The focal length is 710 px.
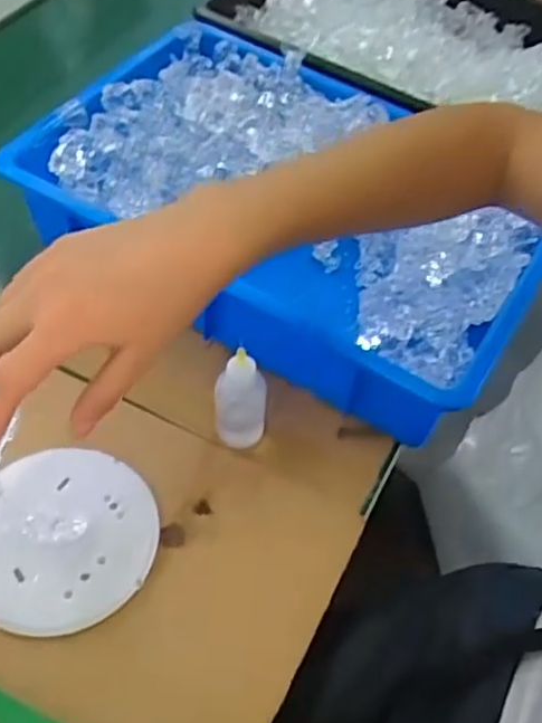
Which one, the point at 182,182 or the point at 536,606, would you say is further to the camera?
the point at 182,182

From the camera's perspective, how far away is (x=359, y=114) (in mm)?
635

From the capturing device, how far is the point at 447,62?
717 millimetres

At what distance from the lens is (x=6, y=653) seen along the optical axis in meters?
0.436

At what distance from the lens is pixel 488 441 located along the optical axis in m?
0.824

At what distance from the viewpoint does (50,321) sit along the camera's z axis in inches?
12.67

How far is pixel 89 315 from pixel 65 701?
0.837 feet

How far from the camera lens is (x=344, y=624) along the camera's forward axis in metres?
0.598

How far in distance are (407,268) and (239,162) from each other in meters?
0.180

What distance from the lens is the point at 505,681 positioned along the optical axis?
499 millimetres

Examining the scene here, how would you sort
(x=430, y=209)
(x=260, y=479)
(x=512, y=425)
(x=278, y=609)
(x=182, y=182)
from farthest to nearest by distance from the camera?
(x=512, y=425) > (x=182, y=182) > (x=260, y=479) > (x=278, y=609) > (x=430, y=209)

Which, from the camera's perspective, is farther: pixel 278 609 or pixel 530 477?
pixel 530 477

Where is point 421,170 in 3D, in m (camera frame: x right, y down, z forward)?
(0.083, -0.105, 0.397)

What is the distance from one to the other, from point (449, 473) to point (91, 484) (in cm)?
46.2

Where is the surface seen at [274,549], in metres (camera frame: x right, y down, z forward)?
(0.002, 0.131, 0.491)

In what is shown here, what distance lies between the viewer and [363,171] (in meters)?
0.383

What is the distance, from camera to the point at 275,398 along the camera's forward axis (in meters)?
0.560

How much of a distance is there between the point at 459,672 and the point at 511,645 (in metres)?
0.045

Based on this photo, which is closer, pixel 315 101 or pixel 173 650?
pixel 173 650

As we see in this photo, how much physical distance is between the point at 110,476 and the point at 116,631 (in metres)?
0.107

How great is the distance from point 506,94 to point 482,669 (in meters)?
0.515

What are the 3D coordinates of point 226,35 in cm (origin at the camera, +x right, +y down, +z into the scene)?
(-4.2, -31.1, 69.7)

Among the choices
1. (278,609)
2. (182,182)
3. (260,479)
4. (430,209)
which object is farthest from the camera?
(182,182)
